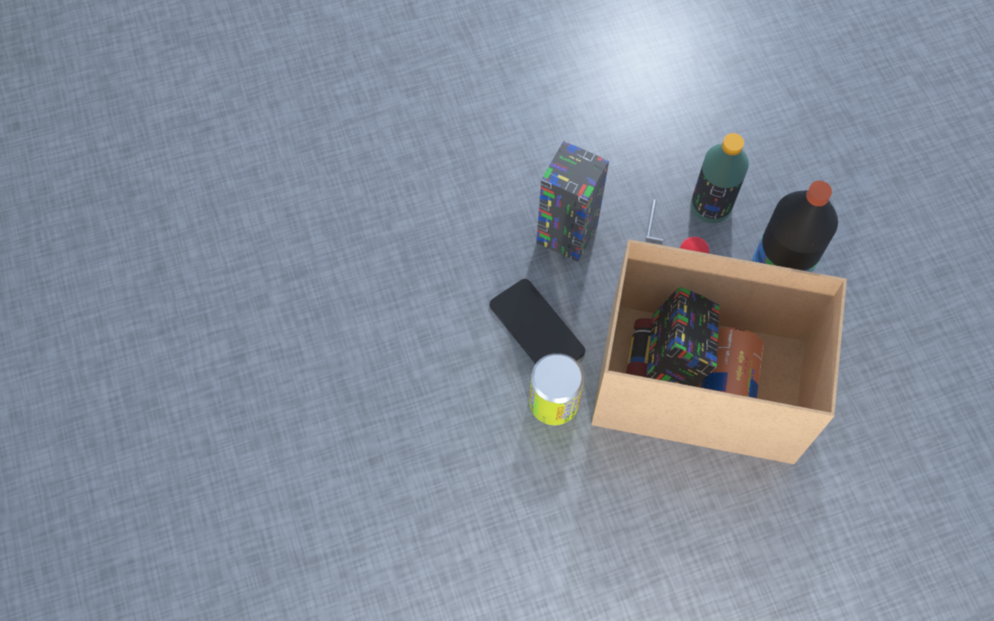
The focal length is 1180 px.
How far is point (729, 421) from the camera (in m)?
1.616
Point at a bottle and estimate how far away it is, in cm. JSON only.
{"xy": [799, 229], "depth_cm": 159.1}
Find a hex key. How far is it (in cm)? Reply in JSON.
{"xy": [651, 223], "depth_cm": 187.4}
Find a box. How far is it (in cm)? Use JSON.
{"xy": [571, 200], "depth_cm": 169.2}
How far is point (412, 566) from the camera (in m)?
1.660
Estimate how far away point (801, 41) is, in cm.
202.3
